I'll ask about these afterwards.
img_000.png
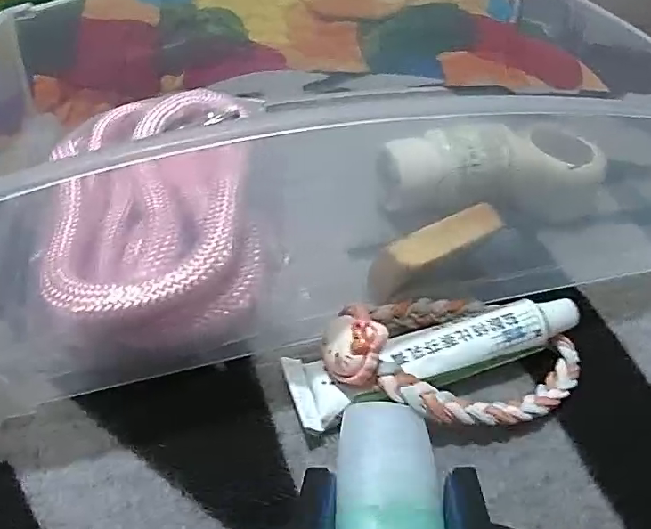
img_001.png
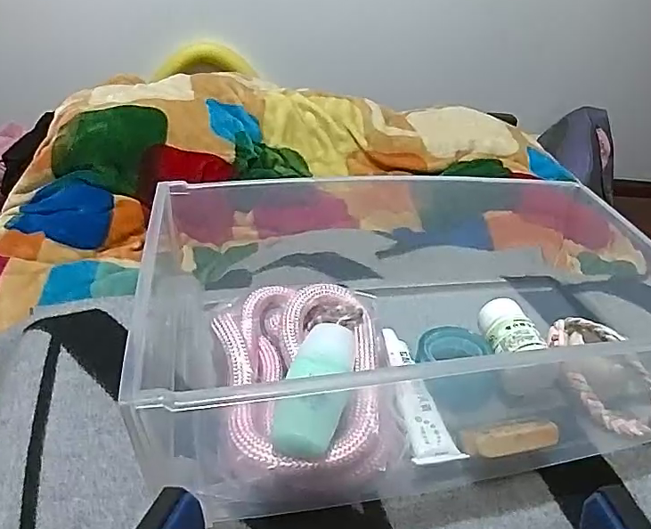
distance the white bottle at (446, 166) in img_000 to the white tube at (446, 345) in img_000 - 1.8 inches.
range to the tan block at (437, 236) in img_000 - 5.5 inches.
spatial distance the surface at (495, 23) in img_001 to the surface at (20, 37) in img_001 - 59.8 inches.
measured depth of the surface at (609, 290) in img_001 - 11.6 inches.
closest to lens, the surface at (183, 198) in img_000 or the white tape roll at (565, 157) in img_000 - The surface at (183, 198) in img_000.
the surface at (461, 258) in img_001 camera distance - 13.2 inches.
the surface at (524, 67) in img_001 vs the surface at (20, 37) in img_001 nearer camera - The surface at (20, 37) in img_001.
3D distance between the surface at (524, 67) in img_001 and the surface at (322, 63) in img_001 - 27.6 inches.
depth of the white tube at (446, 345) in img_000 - 5.4 inches.
